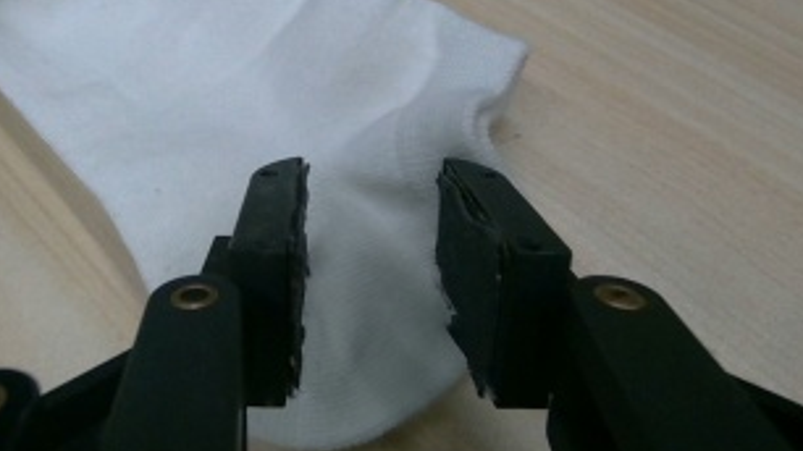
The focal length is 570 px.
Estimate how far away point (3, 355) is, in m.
0.116
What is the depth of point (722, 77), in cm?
13.0
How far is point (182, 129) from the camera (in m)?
0.115
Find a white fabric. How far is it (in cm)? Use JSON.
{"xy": [200, 56], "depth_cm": 12.7}
